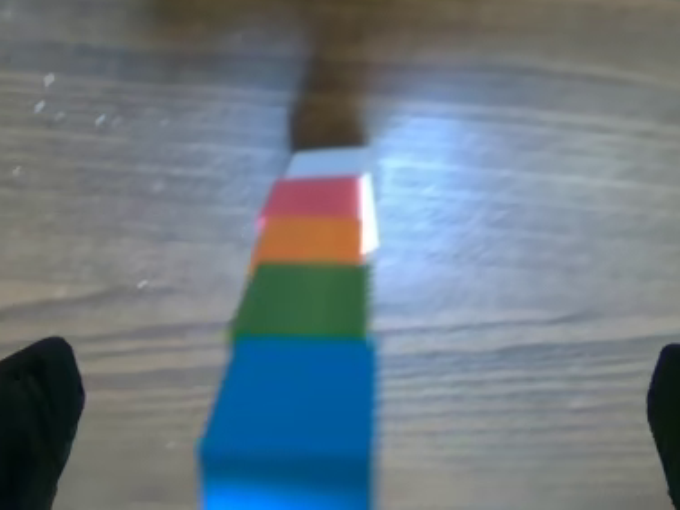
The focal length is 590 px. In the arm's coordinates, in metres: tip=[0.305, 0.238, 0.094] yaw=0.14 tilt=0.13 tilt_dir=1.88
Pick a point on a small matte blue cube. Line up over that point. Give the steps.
Small matte blue cube: pixel (287, 440)
Spot straight below the gripper: (369, 289)
Error right in the image: about -0.013 m
Error up in the image: about -0.010 m
Image right, in the arm's axes = (cos(yaw), sin(yaw)) = (cos(0.14), sin(0.14)) = (0.990, 0.140)
Image up, in the arm's axes = (-sin(yaw), cos(yaw)) = (-0.140, 0.990)
Move = error right * image right + error up * image up = -0.013 * (0.990, 0.140) + (-0.010) * (-0.140, 0.990) = (-0.011, -0.012) m
Target = tip + move = (0.305, 0.238) + (-0.011, -0.012) = (0.294, 0.226) m
Length of the move = sqrt((-0.011)^2 + (-0.012)^2) = 0.016 m
Lined up already (within 0.02 m)? 0.016 < 0.02, so yes
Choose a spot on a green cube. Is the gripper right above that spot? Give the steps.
Green cube: pixel (303, 301)
Spot straight below the gripper: (369, 289)
Error right in the image: about -0.015 m
Error up in the image: about -0.003 m
Image right, in the arm's axes = (cos(yaw), sin(yaw)) = (cos(0.14), sin(0.14)) = (0.990, 0.140)
Image up, in the arm's axes = (-sin(yaw), cos(yaw)) = (-0.140, 0.990)
Move = error right * image right + error up * image up = -0.015 * (0.990, 0.140) + (-0.003) * (-0.140, 0.990) = (-0.014, -0.005) m
Target = tip + move = (0.305, 0.238) + (-0.014, -0.005) = (0.291, 0.233) m
Length of the move = sqrt((-0.014)^2 + (-0.005)^2) = 0.015 m
Lined up (within 0.02 m)? 0.015 < 0.02, so yes
